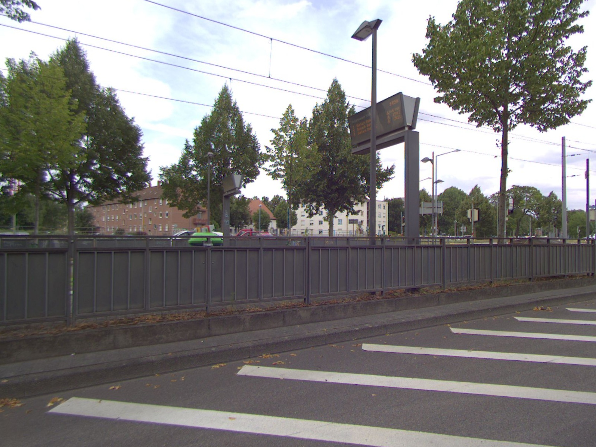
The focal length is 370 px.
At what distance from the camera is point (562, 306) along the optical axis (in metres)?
6.65

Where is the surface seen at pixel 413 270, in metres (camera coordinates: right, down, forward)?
(2.02, 0.78, 6.29)

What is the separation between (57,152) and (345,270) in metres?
12.8

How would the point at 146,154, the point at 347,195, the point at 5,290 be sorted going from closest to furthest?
the point at 5,290 < the point at 146,154 < the point at 347,195

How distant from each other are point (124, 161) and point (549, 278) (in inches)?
991

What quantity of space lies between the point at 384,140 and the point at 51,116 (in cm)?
1184

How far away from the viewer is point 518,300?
259 inches

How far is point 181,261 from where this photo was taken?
460cm

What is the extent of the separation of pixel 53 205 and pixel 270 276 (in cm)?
8499

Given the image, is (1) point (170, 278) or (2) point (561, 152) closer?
(1) point (170, 278)

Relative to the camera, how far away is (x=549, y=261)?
8.34m

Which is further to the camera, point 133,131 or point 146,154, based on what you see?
point 146,154

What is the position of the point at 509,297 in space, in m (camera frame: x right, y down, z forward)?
(4.07, 1.36, 6.77)

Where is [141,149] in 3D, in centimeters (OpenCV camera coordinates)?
(-1090, -497, 2664)

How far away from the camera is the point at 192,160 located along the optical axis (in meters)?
28.9

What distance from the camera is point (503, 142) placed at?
8.22 metres

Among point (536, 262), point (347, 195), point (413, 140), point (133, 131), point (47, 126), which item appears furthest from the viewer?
point (347, 195)

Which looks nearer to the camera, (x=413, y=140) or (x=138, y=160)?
(x=413, y=140)

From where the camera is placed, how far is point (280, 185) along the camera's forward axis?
102ft

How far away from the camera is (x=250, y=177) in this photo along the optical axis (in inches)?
1132

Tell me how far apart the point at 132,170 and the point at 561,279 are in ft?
76.9

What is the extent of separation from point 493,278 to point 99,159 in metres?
25.0

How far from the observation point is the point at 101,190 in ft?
86.4
